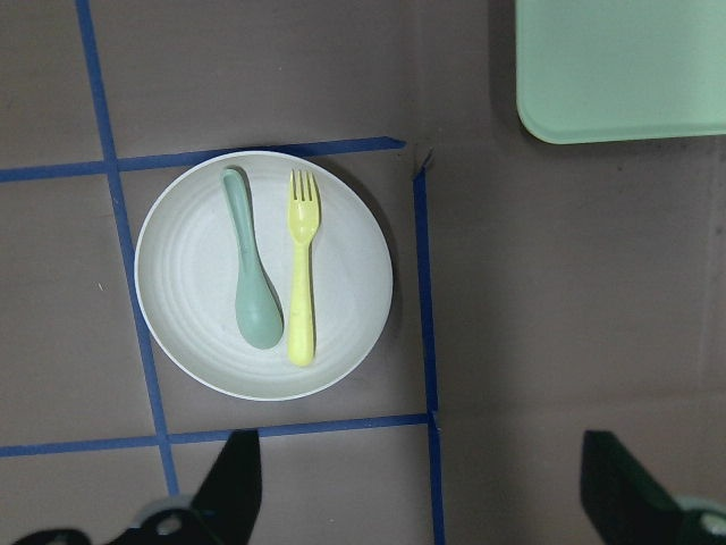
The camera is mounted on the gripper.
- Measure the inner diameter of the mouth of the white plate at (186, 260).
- about 194 mm
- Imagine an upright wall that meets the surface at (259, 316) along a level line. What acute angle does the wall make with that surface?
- about 76 degrees
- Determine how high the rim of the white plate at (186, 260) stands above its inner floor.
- about 21 mm
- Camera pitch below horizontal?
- about 75 degrees
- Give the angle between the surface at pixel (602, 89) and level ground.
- about 1 degree
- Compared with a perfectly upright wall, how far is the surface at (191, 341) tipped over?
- about 72 degrees
